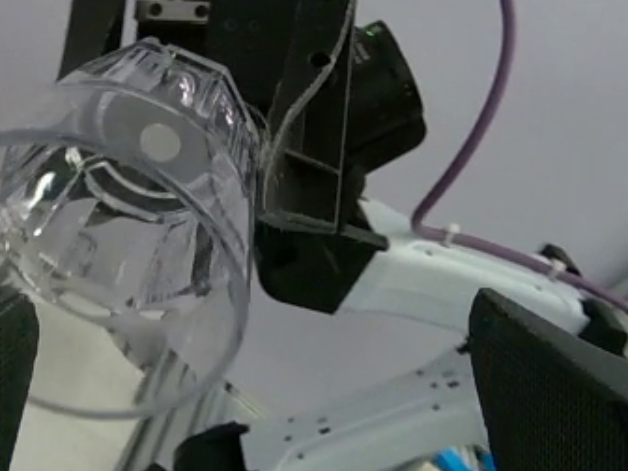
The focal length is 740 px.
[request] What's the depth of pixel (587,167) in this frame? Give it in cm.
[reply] 78.7cm
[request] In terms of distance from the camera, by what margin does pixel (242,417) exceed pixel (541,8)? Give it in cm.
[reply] 16.1cm
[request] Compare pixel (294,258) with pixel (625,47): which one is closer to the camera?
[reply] pixel (294,258)
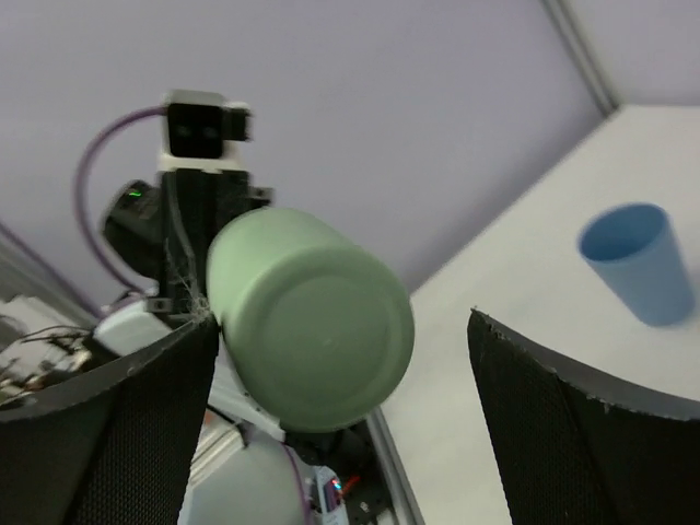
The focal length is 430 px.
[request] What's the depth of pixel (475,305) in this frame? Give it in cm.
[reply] 71.4cm
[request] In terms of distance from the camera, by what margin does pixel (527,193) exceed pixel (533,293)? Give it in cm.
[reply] 18.1cm
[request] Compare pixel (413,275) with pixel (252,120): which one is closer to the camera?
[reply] pixel (252,120)
